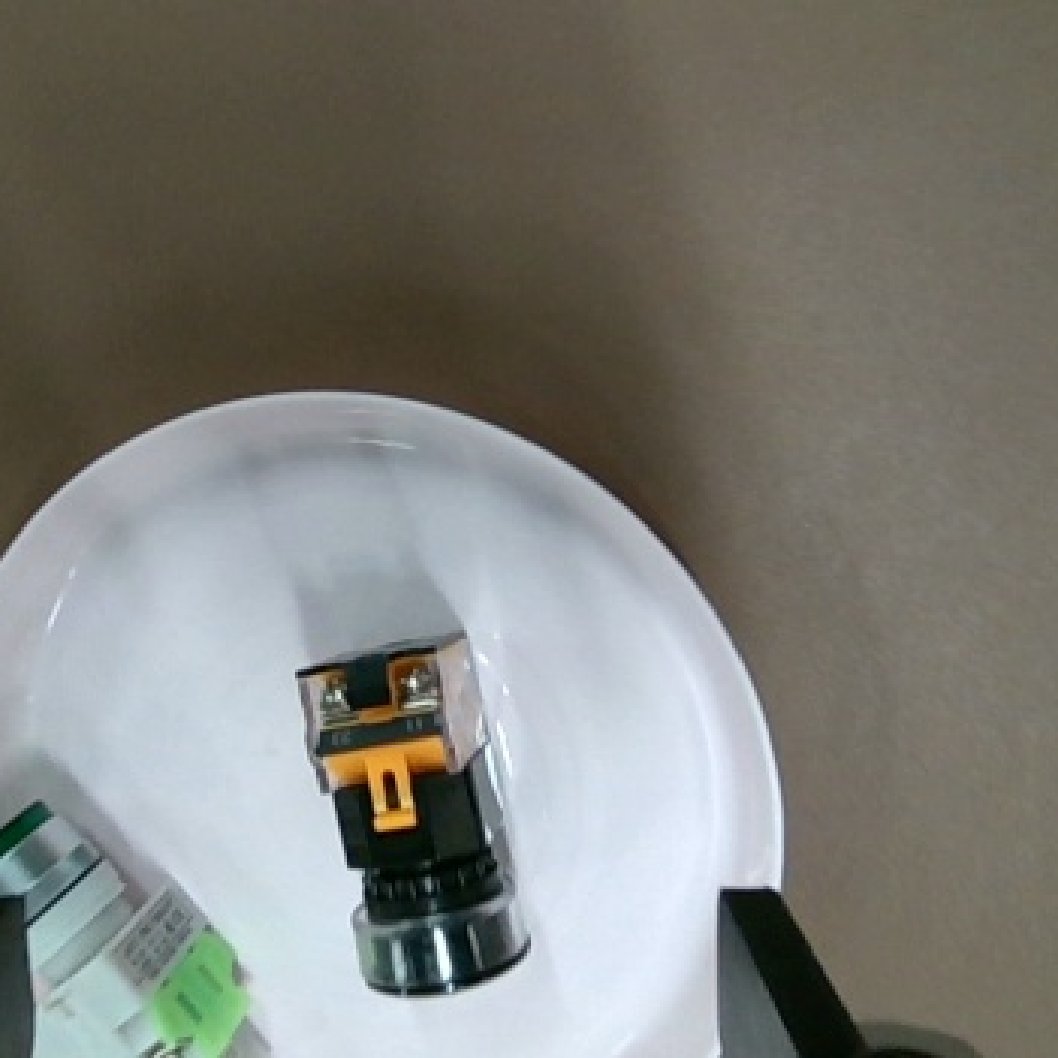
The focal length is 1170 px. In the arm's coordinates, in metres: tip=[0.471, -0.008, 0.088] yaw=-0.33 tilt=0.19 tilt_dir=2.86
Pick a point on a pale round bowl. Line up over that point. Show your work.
Pale round bowl: pixel (233, 577)
Spot straight below the gripper: (453, 752)
Gap right in the image ≈ -0.056 m
Gap up in the image ≈ 0.027 m
Image right, in the arm's axes = (cos(yaw), sin(yaw)) = (cos(-0.33), sin(-0.33)) = (0.946, -0.324)
Image up, in the arm's axes = (-sin(yaw), cos(yaw)) = (0.324, 0.946)
Move = gap right · image right + gap up · image up = -0.056 · (0.946, -0.324) + 0.027 · (0.324, 0.946) = (-0.044, 0.044) m
Goal = tip + move = (0.471, -0.008) + (-0.044, 0.044) = (0.427, 0.036) m
Length of the move = √((-0.044)² + 0.044²) = 0.062 m
Lined up before moving (within 0.02 m)? 0.062 ≥ 0.02, so no
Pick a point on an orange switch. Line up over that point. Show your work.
Orange switch: pixel (405, 800)
Spot straight below the gripper: (453, 752)
Gap right in the image ≈ -0.010 m
Gap up in the image ≈ -0.009 m
Image right, in the arm's axes = (cos(yaw), sin(yaw)) = (cos(-0.33), sin(-0.33)) = (0.946, -0.324)
Image up, in the arm's axes = (-sin(yaw), cos(yaw)) = (0.324, 0.946)
Move = gap right · image right + gap up · image up = -0.010 · (0.946, -0.324) + (-0.009) · (0.324, 0.946) = (-0.012, -0.005) m
Goal = tip + move = (0.471, -0.008) + (-0.012, -0.005) = (0.459, -0.013) m
Length of the move = √((-0.012)² + (-0.005)²) = 0.013 m
Lined up before moving (within 0.02 m)? 0.013 < 0.02, so yes
